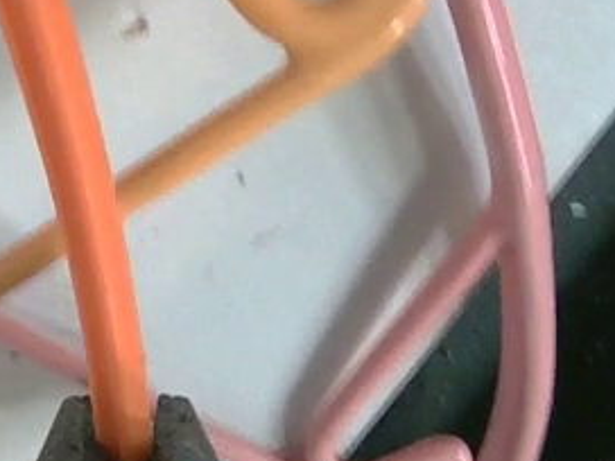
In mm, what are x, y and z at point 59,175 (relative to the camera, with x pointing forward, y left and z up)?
(104, 27, 6)

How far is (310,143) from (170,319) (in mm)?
35

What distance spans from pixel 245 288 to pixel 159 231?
1.7 cm

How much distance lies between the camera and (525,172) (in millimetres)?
148

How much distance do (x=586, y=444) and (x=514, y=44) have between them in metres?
0.08

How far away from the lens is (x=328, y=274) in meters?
0.16

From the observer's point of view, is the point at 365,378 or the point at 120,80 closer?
the point at 120,80

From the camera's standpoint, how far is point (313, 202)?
15.4 centimetres

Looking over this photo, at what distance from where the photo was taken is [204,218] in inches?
5.92

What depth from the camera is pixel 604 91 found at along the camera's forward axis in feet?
0.53

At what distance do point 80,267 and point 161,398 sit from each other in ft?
0.13

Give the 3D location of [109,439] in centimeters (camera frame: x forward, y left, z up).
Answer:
(11.4, 2.4, -2.5)

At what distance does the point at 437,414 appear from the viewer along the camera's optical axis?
0.17 metres

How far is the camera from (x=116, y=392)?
11.3cm

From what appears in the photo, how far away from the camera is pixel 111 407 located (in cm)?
11.4
